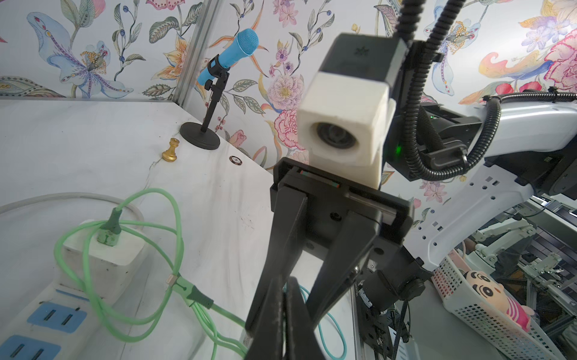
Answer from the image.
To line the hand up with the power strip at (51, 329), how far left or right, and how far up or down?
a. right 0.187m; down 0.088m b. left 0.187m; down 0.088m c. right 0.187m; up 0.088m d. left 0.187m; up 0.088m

b.

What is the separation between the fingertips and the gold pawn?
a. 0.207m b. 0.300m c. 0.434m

c.

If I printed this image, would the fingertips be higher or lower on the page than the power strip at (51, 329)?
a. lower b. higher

b.

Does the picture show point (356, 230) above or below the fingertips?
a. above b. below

a.

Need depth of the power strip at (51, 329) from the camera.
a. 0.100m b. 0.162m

b.

